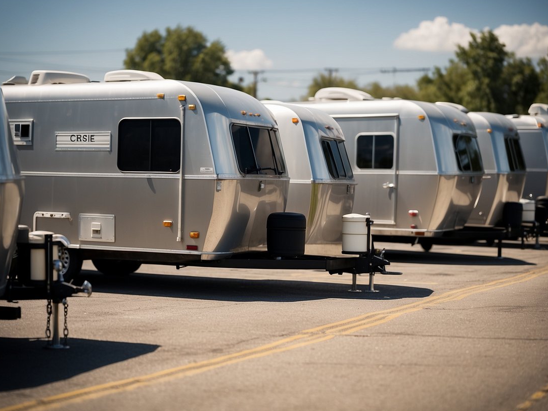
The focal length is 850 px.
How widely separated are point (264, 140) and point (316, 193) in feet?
5.80

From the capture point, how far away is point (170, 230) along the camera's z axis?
12858 mm

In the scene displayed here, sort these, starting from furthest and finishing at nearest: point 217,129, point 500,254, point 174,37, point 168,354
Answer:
point 174,37 → point 500,254 → point 217,129 → point 168,354

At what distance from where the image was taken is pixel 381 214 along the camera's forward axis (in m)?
18.6

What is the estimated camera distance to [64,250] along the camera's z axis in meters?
13.8

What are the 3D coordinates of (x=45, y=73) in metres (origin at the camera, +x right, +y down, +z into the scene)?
(-3.90, -2.26, 14.44)

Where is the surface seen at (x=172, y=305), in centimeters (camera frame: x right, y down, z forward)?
(-142, 139, 1182)

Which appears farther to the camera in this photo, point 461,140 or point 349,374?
point 461,140

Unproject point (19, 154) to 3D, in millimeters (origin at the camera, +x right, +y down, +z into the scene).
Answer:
(-4165, -836, 13865)

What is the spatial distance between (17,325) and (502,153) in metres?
15.2

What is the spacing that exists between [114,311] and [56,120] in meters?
4.01

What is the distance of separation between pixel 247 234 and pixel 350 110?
22.2 ft

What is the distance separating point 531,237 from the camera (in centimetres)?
2354

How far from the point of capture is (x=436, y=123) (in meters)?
18.2

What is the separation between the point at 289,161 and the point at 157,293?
3548 millimetres

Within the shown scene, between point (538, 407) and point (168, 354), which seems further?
point (168, 354)

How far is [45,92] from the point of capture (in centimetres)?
1388

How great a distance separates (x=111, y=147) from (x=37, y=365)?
613 cm

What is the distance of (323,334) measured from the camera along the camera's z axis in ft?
30.7

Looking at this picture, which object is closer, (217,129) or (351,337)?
(351,337)

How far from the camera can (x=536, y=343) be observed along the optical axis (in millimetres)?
8955

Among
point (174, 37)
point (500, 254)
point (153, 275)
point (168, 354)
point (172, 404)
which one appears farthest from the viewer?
point (174, 37)

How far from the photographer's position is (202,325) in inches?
389
